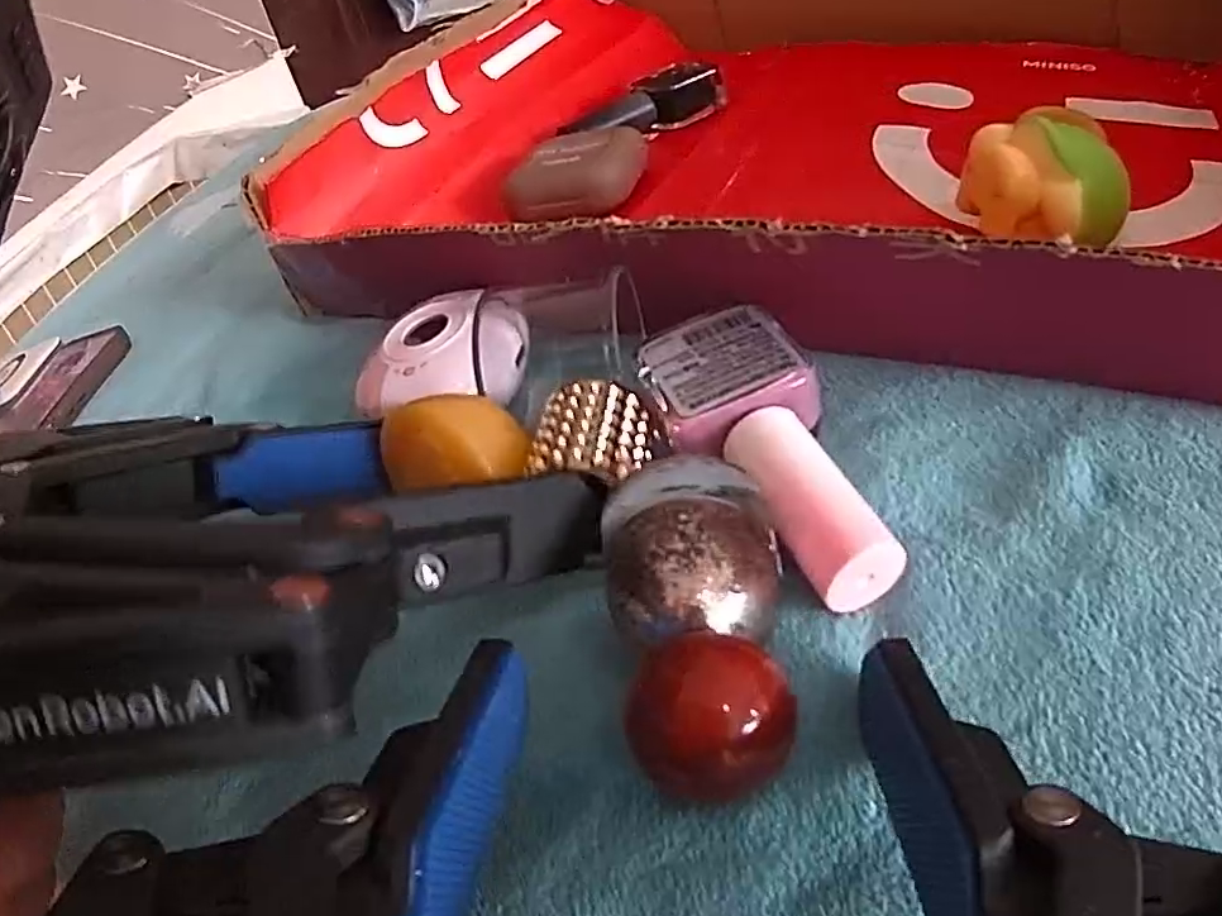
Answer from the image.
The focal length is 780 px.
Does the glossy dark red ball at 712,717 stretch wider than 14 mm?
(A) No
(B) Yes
B
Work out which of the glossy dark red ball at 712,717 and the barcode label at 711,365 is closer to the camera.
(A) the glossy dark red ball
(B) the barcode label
A
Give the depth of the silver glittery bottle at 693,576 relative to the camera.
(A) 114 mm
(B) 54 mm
A
